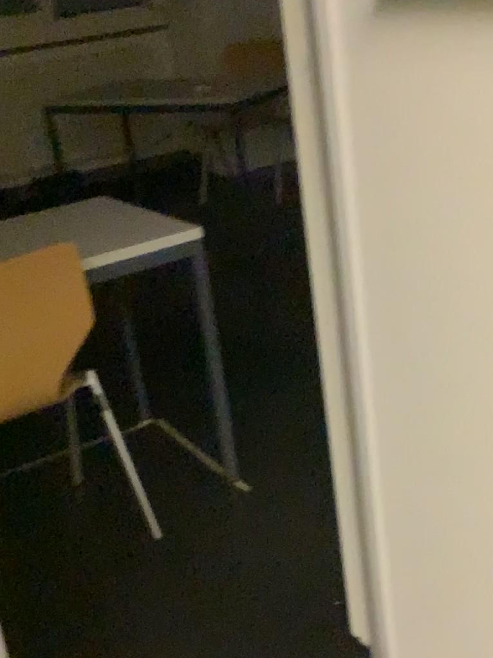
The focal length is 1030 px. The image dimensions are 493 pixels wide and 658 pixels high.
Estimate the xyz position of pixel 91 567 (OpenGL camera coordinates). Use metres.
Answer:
(-0.38, -0.59, -2.53)

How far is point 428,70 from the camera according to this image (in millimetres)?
1369

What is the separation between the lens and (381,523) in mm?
1814

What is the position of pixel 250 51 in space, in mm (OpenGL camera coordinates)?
(21, 1270, -4801)

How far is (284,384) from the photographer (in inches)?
134

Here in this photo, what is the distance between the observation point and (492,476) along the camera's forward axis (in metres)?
1.51

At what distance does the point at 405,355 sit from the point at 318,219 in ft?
0.86

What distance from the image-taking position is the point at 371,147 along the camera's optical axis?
4.96 feet

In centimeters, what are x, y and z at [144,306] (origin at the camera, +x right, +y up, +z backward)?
(-37, 8, -379)

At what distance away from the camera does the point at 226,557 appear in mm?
2502

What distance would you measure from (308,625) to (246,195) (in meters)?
3.00

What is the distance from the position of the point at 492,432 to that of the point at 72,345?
1.28m

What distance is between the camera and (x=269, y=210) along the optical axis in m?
4.83

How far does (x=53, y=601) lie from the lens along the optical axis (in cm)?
243

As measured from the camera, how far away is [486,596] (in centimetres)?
160
